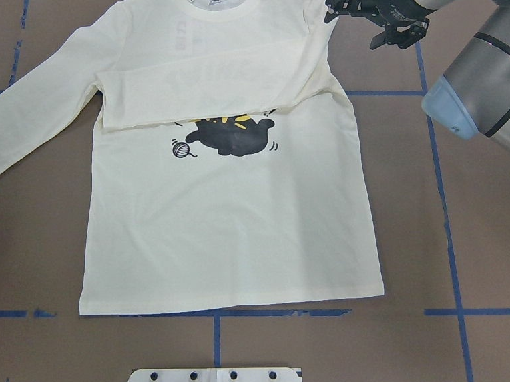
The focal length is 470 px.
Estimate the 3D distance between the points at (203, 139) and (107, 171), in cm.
18.2
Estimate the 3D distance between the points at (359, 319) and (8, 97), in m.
0.748
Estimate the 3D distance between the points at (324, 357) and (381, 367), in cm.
9.0
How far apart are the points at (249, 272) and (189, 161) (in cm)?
22.3
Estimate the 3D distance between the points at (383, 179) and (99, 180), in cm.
51.0
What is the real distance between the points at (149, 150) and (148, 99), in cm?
10.4
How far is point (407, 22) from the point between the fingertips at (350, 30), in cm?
13.8
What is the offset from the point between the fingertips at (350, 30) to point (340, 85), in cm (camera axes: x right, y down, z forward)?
1.1, 7.4, 12.3
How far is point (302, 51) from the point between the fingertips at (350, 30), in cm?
16.8
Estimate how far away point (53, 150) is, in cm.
85.6
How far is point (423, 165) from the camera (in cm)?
85.3
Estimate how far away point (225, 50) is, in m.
0.932
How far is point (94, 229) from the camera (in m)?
0.800
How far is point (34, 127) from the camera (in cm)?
86.5
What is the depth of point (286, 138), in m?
0.864
